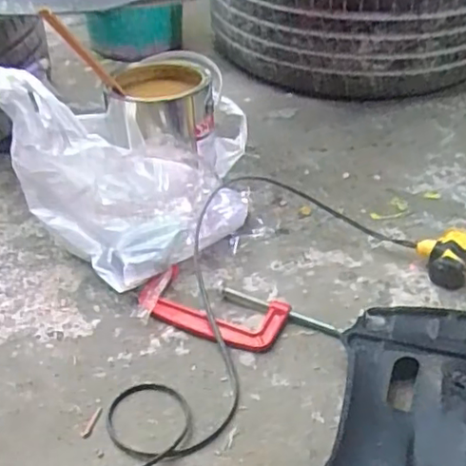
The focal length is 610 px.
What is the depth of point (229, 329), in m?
0.826
